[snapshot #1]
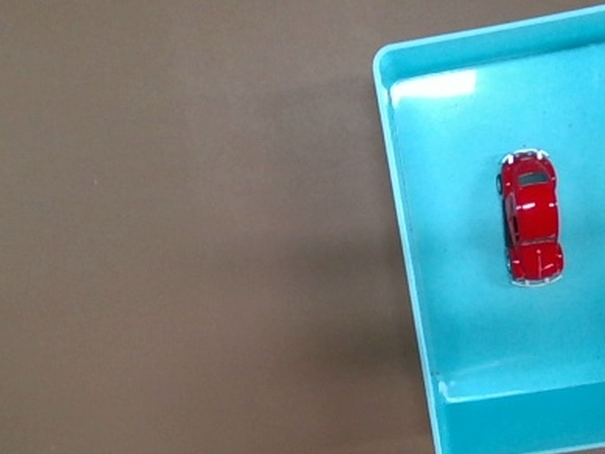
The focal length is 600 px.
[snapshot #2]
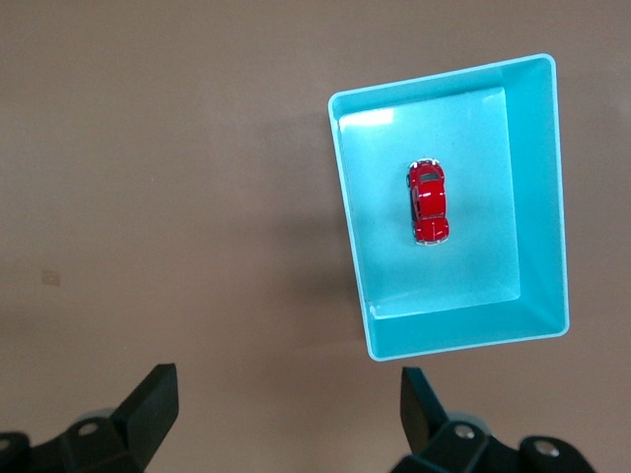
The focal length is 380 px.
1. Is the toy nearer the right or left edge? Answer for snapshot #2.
right
